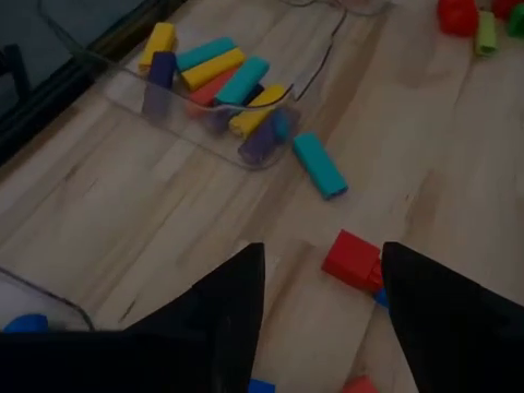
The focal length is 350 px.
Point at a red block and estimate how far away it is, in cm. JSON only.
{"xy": [353, 260], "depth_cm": 29.2}
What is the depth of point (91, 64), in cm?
33.7
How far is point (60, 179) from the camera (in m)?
0.348
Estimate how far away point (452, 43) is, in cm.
47.6
